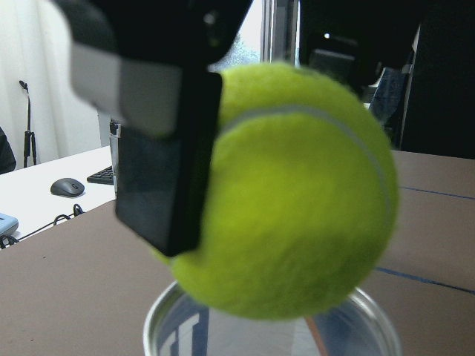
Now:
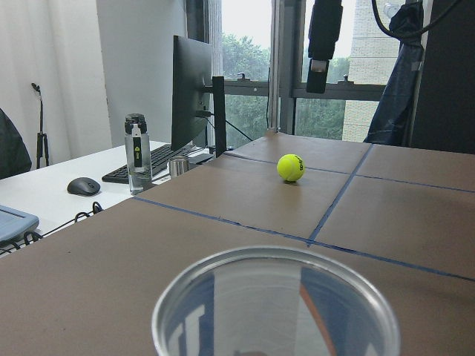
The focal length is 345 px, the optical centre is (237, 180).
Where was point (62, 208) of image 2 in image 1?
[44, 210]
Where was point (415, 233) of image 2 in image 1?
[400, 239]
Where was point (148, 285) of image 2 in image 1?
[122, 294]
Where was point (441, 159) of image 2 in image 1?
[430, 163]
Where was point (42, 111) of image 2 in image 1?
[30, 109]
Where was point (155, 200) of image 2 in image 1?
hidden
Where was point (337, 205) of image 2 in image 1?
hidden
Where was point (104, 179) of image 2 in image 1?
[89, 179]
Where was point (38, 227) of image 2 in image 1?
[17, 229]
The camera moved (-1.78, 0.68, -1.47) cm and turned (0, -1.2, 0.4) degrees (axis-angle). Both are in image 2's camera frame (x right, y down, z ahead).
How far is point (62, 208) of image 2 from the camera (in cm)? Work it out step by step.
In image 1: (44, 210)
Lens distortion: small
Without the rotation = (44, 210) rotated by (0, 1.2, -0.4) degrees = (54, 211)
Disparity in x = 54 - 62 = -8 px, too small to triangulate
Estimated depth ~ 94.3 cm
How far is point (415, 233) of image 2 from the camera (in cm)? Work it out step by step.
In image 1: (400, 239)
Lens distortion: small
Without the rotation = (400, 239) rotated by (0, 1.2, -0.4) degrees = (409, 238)
Disparity in x = 409 - 415 = -6 px, too small to triangulate
Estimated depth ~ 60.7 cm
